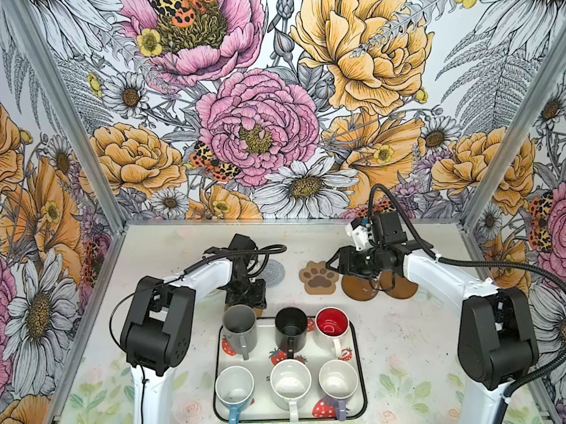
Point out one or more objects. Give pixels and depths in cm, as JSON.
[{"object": "black mug", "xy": [290, 322], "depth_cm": 93.6}]
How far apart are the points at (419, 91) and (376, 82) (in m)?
0.12
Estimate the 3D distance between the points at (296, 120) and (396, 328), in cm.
63.1
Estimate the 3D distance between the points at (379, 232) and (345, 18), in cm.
49.3
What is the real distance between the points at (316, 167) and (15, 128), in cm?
76.0
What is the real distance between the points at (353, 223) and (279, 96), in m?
0.39
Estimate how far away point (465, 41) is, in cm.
86.9
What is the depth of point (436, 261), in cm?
65.5
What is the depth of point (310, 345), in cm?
95.5
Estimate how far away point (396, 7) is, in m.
0.81
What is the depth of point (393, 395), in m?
0.87
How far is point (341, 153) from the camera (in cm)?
109.8
